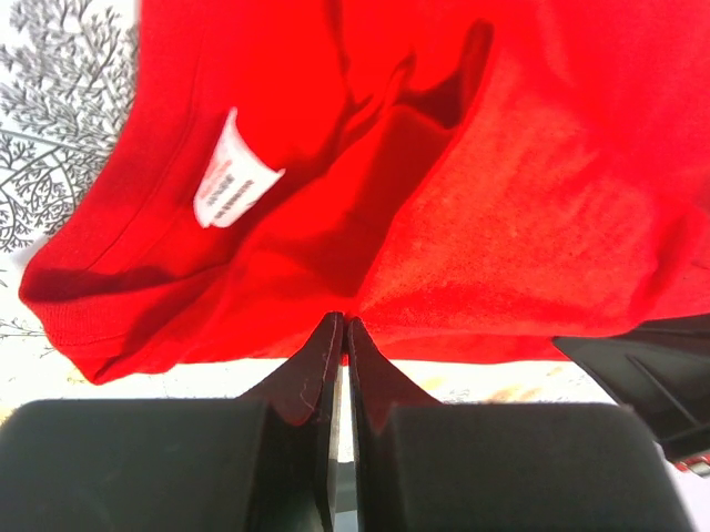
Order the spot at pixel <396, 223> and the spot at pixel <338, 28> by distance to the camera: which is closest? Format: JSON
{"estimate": "spot at pixel <338, 28>"}
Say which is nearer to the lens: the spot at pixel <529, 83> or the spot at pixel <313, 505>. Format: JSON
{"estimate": "spot at pixel <313, 505>"}
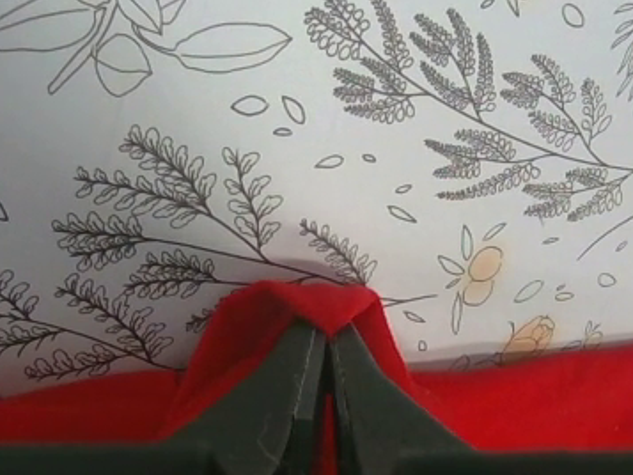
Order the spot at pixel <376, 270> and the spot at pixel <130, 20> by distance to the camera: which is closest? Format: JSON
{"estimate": "spot at pixel <130, 20>"}
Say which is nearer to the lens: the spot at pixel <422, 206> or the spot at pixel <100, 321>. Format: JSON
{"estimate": "spot at pixel <100, 321>"}
